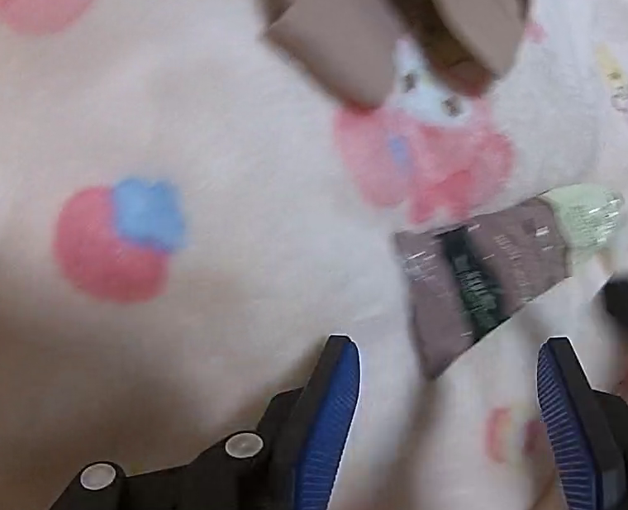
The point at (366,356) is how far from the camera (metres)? 0.134
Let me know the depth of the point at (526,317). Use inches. 6.8
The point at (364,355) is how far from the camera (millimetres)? 134
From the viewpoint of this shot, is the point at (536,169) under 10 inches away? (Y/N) Y.
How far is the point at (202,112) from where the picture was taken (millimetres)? 119
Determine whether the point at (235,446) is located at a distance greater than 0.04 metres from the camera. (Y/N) Y.
